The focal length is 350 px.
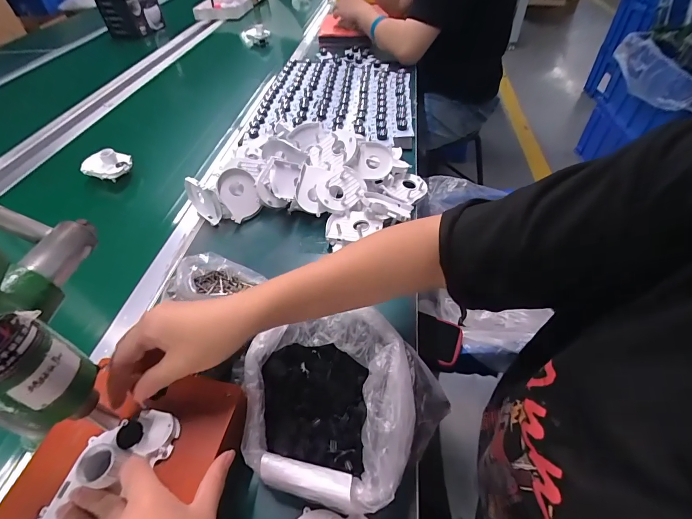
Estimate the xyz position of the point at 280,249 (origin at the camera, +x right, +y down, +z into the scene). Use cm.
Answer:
(-10.1, -1.5, 52.8)

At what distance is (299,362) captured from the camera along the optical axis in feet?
1.324

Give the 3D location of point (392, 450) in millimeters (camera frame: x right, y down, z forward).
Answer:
(39, 161, 300)

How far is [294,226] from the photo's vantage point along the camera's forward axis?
21.92 inches

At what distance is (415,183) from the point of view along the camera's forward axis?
1.934 ft

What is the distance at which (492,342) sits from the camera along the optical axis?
58.4 centimetres

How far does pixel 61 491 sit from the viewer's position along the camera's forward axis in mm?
268

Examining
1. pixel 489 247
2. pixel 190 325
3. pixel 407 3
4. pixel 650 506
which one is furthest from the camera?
pixel 407 3

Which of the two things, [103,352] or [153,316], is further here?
[103,352]

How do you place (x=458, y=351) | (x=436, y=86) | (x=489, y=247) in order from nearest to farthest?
(x=489, y=247), (x=458, y=351), (x=436, y=86)

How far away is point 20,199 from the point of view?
716mm

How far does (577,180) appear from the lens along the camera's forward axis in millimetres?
255

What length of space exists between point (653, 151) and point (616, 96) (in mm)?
1498

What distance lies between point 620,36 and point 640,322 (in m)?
1.989

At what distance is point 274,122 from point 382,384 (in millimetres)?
613

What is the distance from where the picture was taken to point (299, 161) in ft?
1.899

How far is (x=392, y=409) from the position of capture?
0.320 m

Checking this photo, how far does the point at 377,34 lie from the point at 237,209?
2.381 feet

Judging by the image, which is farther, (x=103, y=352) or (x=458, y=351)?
(x=458, y=351)

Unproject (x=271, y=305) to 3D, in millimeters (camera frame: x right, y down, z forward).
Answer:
(-62, 39, 291)

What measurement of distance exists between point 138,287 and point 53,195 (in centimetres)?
48.3

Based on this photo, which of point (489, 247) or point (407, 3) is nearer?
point (489, 247)

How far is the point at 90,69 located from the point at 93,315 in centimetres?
83.6
